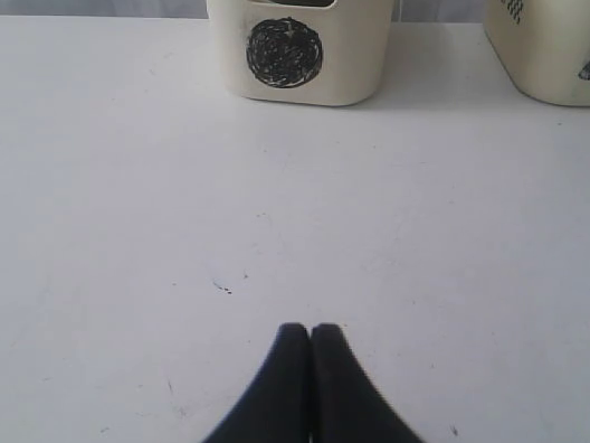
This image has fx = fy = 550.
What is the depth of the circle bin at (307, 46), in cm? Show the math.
Physical size ≈ 14.8 cm
Edges: (216, 39), (387, 39)
Size in the image = 387 − 216 = 171 px
Distance = focal length × physical size / size in the image = 550 × 14.8 / 171 = 47.6 cm
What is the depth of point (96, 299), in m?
0.32
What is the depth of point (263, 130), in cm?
47.6
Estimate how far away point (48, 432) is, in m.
0.26
